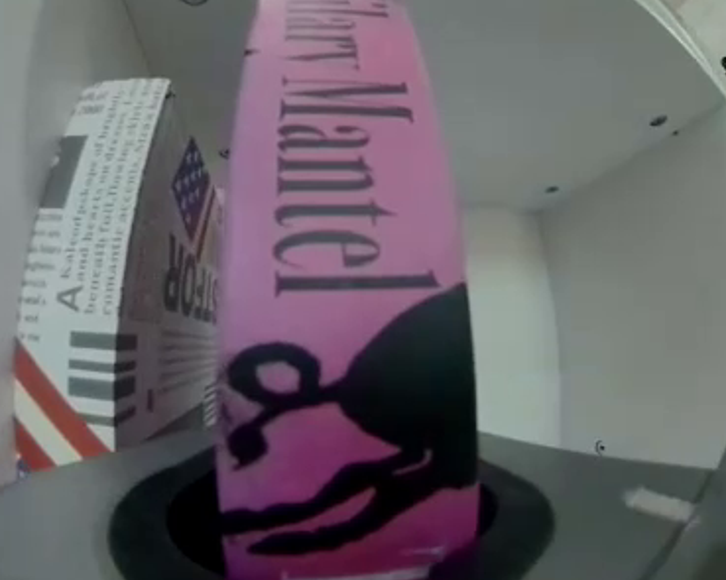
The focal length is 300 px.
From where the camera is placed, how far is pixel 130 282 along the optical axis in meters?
0.07

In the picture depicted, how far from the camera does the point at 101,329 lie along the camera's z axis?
0.06 metres

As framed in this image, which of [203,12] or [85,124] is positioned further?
[203,12]

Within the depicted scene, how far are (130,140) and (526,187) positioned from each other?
32.4 cm

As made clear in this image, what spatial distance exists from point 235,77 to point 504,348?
1.079ft

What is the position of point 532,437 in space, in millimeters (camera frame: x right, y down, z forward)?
(187, 161, 293)

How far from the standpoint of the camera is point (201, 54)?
113mm

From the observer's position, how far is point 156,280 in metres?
0.09

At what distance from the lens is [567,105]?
0.17 meters

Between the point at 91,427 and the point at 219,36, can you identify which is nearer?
the point at 91,427

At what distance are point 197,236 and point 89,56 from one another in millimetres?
95

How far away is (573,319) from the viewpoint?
0.29 meters

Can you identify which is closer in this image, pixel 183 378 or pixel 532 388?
pixel 183 378

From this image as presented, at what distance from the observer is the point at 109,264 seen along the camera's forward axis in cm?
6.4

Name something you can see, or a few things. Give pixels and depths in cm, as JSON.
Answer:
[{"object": "striped book", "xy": [113, 288], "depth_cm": 6.4}]

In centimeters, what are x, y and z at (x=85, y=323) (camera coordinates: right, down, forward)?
(-7.3, 1.0, 5.9)

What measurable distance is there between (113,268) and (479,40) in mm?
189

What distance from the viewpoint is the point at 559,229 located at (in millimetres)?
309
